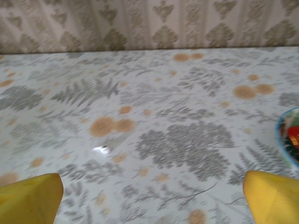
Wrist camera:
Need to know: does aligning with the dish at column 279, row 133 require a leftward move of the jaws?

No

Question for the scene: gripper goes 0.088 meters ahead in its facing direction — is the dish at column 279, row 133 still beyond it?

Yes

